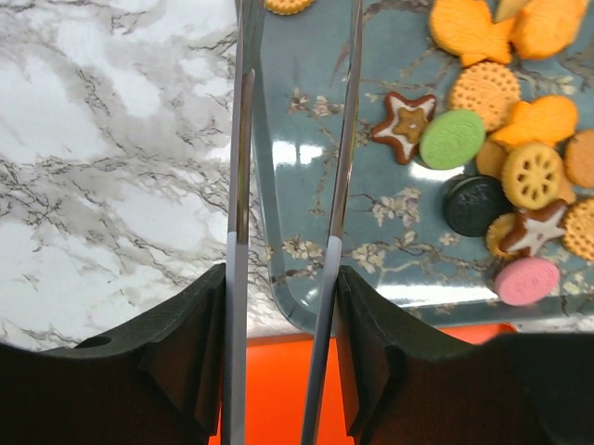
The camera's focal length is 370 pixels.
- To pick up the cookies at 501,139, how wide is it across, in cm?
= 2.6
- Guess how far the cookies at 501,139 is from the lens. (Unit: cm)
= 24.1
